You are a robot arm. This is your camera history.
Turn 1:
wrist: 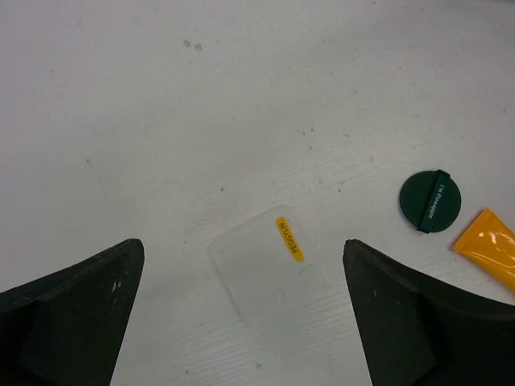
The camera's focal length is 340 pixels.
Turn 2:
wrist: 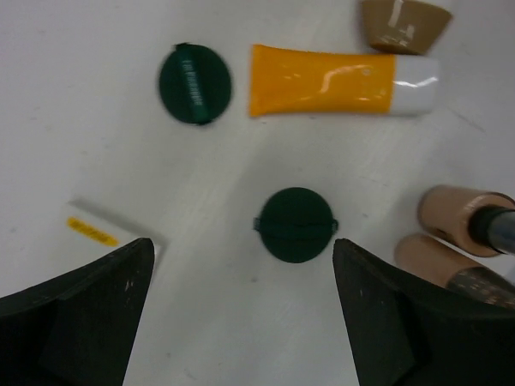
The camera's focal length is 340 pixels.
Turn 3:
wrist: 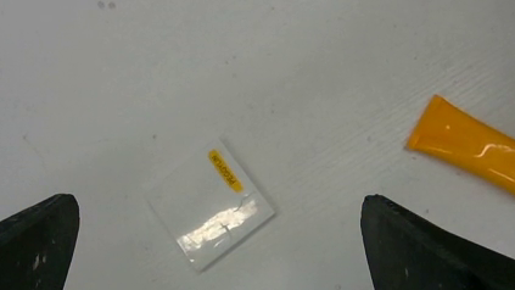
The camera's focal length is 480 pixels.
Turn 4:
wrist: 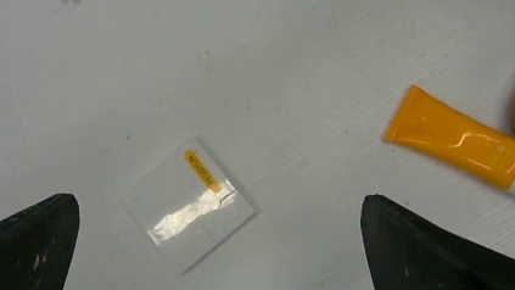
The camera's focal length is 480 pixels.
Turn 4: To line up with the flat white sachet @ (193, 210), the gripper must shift left.
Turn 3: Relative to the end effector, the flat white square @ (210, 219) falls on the left.
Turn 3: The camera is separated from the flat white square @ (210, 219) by 36.6 centimeters.
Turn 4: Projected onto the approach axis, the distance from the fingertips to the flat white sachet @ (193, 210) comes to 11.2 centimeters.
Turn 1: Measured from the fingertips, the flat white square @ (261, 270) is 13.0 centimeters away.
